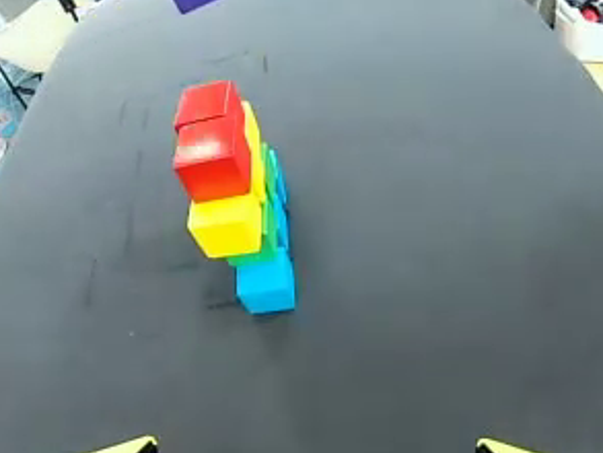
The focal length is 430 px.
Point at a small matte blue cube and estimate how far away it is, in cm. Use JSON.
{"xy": [264, 287], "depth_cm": 25.6}
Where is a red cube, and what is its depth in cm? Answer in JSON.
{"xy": [215, 163], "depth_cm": 19.1}
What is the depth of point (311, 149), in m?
0.341
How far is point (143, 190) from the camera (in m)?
0.350
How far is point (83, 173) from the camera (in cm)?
37.7
